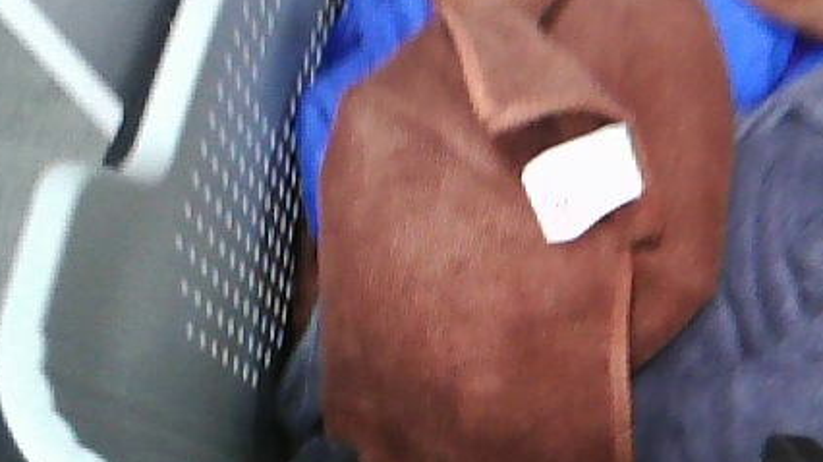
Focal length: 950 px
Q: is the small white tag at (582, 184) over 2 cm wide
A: yes
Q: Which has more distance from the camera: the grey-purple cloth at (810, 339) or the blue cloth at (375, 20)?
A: Between the grey-purple cloth at (810, 339) and the blue cloth at (375, 20), the one that lies farther from the camera is the blue cloth.
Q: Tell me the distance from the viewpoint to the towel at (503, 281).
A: From the viewpoint of this photo, the towel at (503, 281) is 30.2 cm away.
